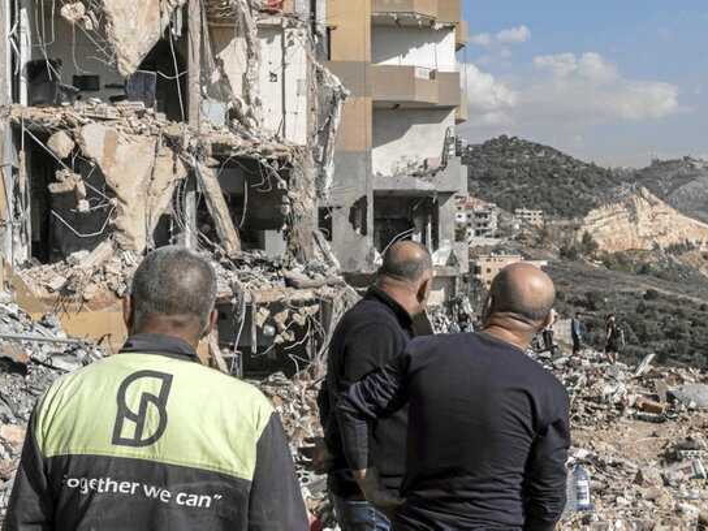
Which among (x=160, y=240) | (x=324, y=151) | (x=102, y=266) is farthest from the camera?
(x=324, y=151)

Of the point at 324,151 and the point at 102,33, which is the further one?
the point at 324,151

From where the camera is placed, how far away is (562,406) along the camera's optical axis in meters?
3.20

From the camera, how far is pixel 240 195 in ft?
74.2

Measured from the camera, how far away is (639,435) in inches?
563

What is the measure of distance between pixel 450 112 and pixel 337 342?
29829 millimetres

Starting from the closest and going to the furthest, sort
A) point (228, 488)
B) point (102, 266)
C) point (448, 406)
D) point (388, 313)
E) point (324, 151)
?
1. point (228, 488)
2. point (448, 406)
3. point (388, 313)
4. point (102, 266)
5. point (324, 151)

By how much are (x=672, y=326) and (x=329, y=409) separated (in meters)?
52.8

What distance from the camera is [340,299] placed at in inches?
745

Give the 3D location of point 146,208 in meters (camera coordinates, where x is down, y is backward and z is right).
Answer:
(-0.95, -17.28, -3.50)

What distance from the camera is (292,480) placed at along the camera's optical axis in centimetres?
256

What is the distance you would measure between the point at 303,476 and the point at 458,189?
2524cm

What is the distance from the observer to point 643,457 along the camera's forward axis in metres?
12.7

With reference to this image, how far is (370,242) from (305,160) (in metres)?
6.23

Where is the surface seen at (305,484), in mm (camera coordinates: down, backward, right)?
(1871, -8717, -416)

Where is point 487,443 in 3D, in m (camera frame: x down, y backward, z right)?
(0.55, -3.16, 0.42)

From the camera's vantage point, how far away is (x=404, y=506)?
339 cm

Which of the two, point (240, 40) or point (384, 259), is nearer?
point (384, 259)

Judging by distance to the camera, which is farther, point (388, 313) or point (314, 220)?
point (314, 220)

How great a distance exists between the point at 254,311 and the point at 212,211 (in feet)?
7.42

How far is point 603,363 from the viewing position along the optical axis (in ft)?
73.3

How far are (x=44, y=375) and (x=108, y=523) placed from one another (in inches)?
385

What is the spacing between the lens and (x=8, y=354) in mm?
11564
